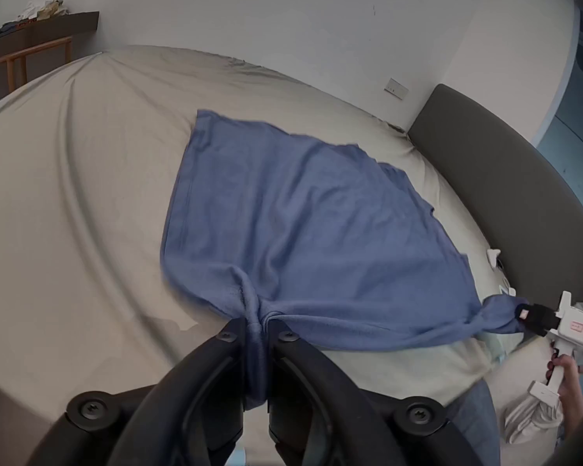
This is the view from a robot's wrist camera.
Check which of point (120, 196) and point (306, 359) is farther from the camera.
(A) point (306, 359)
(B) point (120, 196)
(B) point (120, 196)
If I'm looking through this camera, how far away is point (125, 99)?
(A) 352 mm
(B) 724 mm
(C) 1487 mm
(A) 352 mm
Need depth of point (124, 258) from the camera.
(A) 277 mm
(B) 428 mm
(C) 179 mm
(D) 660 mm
(C) 179 mm
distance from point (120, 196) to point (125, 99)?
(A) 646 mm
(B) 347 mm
(B) 347 mm
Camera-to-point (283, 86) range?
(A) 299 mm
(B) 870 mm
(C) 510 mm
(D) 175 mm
(B) 870 mm
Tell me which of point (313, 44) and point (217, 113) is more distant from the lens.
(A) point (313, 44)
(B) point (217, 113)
(A) point (313, 44)
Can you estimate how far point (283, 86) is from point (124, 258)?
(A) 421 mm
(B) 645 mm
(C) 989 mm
(C) 989 mm
